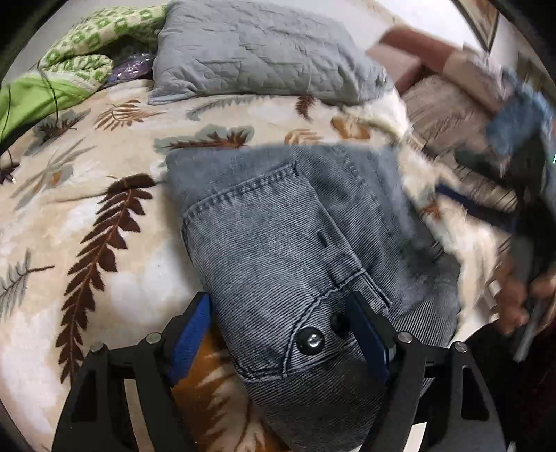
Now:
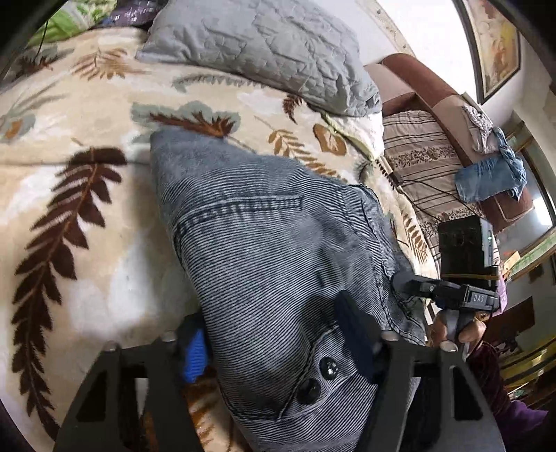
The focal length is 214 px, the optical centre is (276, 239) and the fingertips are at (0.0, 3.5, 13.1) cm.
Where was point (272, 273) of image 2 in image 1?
[262, 240]
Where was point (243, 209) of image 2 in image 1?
[231, 195]
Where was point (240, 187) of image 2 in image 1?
[228, 180]
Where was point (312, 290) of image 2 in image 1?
[312, 250]
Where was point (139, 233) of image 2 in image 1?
[169, 232]
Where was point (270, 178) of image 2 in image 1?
[261, 163]
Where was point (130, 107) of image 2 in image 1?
[152, 143]
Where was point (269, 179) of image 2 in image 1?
[260, 164]
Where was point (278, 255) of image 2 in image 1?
[268, 224]
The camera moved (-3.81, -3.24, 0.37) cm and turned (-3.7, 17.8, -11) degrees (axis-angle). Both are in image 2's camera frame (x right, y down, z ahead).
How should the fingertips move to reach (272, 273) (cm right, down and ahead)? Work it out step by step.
Same point in image 1: (262, 240)
Lens distortion: small
With the camera's turn undone = (262, 240) rotated by (3.7, -17.8, 11) degrees = (193, 216)
Disparity in x = 193 - 272 = -79 px
Pixels from centre = 193 - 276 = -83 px
Depth = (focal length * move right - pixels from centre * move ahead) / disparity = (214 * (-3.81) - (-83) * 0.37) / (-79) = (-815.34 - (-30.71)) / (-79) = -784.63 / (-79) = 9.9 cm
Right of the camera = (x - centre x) * depth / focal length = (272 - 276) * 9.9 / 214 = -0.2 cm
Down from the camera = (y - centre y) * depth / focal length = (273 - 239) * 9.9 / 214 = 1.6 cm
From the fingertips = (right, down, depth) - fingertips = (-0.2, 1.6, 9.9) - (0.0, 3.5, 13.1) = (-0.2, -1.9, -3.2) cm
Between the fingers? no
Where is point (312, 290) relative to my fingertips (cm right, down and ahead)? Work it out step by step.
Same point in image 1: (312, 250)
Lens distortion: small
With the camera's turn undone = (312, 250) rotated by (3.7, -17.8, 11) degrees = (244, 236)
Disparity in x = 244 - 312 = -68 px
Pixels from centre = 244 - 276 = -32 px
Depth = (focal length * move right - pixels from centre * move ahead) / disparity = (214 * (-3.81) - (-32) * 0.37) / (-68) = (-815.34 - (-11.84)) / (-68) = -803.5 / (-68) = 11.8 cm
Right of the camera = (x - centre x) * depth / focal length = (312 - 276) * 11.8 / 214 = 2.0 cm
Down from the camera = (y - centre y) * depth / focal length = (290 - 239) * 11.8 / 214 = 2.8 cm
From the fingertips = (right, down, depth) - fingertips = (2.0, 2.8, 11.8) - (0.0, 3.5, 13.1) = (2.0, -0.7, -1.3) cm
Between the fingers? maybe
